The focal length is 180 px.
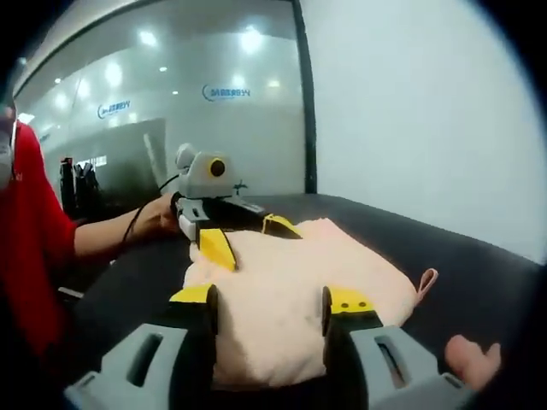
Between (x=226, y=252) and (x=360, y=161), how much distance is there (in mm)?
625

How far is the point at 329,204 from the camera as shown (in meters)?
0.60

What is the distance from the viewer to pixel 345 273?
128 mm

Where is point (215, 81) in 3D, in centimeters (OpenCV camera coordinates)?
(-29.3, -63.9, 73.9)

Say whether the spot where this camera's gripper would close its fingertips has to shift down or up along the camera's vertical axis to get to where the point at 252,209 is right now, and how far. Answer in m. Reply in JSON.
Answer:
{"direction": "up", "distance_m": 0.049}

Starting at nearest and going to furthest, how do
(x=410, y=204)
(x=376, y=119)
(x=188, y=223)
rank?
(x=188, y=223)
(x=410, y=204)
(x=376, y=119)

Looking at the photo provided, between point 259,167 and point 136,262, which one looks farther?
point 259,167

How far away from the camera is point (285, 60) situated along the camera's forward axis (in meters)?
0.81

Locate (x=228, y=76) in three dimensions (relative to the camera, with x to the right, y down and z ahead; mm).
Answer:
(-230, -677, 752)

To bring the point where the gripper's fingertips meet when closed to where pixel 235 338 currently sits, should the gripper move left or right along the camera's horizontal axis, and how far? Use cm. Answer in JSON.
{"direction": "left", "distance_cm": 3.2}

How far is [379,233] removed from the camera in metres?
0.30

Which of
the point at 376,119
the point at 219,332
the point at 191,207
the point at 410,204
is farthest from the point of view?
the point at 376,119

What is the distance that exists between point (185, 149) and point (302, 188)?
82.0 centimetres

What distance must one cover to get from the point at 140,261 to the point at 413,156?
0.65m

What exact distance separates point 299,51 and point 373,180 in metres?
0.93

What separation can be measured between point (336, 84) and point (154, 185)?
100.0 centimetres

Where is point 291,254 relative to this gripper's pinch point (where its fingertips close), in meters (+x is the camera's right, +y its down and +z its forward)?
(0.007, -0.009, 0.034)

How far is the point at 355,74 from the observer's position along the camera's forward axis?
0.52 metres

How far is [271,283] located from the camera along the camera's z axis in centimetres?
12.3

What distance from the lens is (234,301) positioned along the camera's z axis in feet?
0.34

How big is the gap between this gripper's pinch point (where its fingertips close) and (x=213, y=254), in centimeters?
7.0

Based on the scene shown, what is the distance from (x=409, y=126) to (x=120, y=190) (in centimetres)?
125.9

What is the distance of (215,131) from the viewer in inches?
31.55

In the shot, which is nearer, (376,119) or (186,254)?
(186,254)

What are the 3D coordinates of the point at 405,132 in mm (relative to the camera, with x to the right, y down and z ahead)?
(390, -211, 389)

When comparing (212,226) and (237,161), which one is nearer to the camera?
(212,226)

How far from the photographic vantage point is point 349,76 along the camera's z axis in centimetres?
55.2
